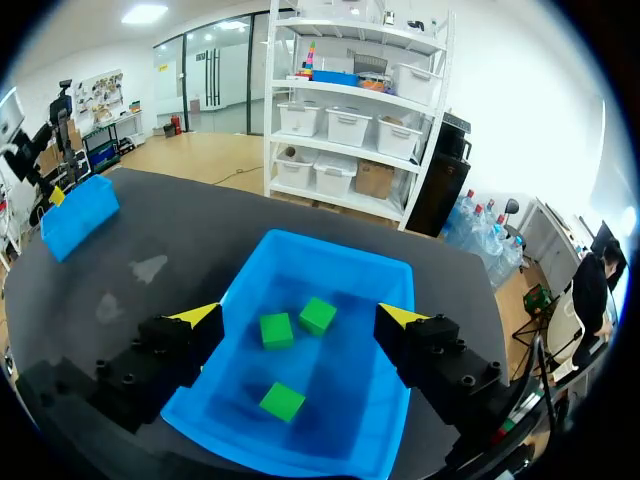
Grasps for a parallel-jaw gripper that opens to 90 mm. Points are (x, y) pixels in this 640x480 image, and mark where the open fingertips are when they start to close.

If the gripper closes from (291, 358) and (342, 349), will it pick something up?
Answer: No

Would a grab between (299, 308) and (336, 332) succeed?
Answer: Yes

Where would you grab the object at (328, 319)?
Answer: [[296, 311], [337, 332]]

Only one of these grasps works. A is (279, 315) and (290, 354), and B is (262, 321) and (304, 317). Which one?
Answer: A

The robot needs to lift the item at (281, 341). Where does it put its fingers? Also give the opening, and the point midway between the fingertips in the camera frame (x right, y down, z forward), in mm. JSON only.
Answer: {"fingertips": [[277, 308], [288, 362]], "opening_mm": 66, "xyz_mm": [-26, 109, 208]}

